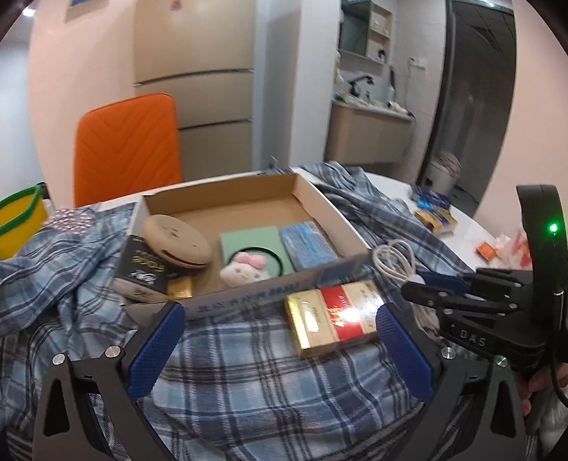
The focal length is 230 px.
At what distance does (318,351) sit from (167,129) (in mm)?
554

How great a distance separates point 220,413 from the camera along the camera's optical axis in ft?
0.378

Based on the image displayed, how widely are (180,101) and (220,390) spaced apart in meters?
0.996

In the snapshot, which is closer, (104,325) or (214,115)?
(104,325)

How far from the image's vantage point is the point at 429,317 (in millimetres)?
169

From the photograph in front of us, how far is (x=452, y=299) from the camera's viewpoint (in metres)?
0.129

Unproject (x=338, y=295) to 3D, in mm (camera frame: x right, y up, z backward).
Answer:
(48, -57, -192)

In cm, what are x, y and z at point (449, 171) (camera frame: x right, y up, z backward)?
(165.9, 60.9, -178.6)

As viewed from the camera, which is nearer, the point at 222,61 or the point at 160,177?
the point at 160,177

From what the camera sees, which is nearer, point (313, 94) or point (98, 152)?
point (98, 152)

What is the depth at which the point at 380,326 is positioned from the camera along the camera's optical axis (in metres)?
0.100

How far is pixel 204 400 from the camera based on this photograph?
0.124 metres

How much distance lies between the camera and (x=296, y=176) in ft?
1.141

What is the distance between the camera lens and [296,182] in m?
0.351

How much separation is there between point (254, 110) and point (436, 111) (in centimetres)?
145.0

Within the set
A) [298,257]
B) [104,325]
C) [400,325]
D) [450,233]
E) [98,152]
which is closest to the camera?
[400,325]

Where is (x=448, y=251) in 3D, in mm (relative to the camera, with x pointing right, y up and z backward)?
(224, -27, -249)

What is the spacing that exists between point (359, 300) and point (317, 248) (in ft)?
0.238

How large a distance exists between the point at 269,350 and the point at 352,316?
76mm

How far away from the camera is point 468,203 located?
2246 mm

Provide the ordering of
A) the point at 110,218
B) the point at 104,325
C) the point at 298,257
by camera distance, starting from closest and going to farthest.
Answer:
the point at 104,325, the point at 298,257, the point at 110,218

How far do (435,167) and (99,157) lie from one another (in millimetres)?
2514

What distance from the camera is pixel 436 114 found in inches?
53.85
